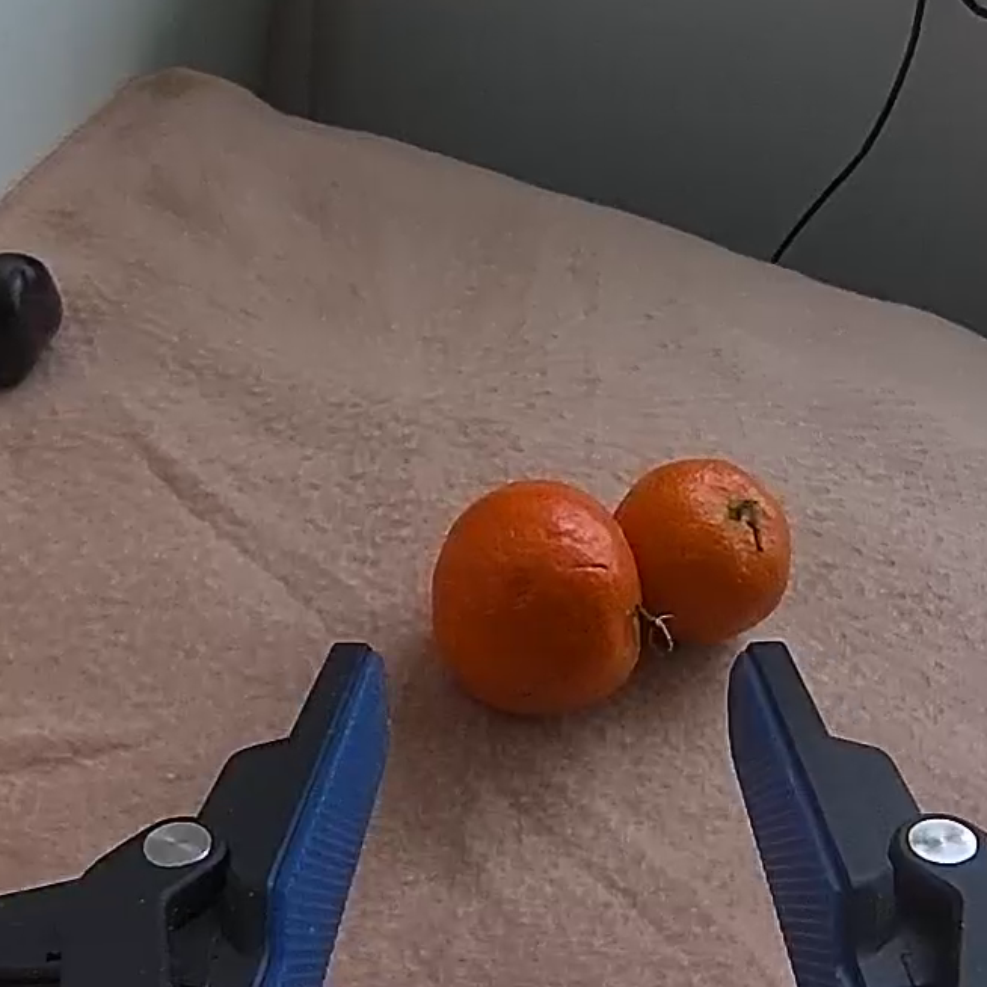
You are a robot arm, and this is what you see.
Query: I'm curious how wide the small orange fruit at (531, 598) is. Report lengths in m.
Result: 0.03
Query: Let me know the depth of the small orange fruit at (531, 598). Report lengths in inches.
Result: 6
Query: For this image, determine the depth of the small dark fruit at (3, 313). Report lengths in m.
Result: 0.16
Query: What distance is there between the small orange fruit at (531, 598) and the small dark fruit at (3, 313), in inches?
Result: 5
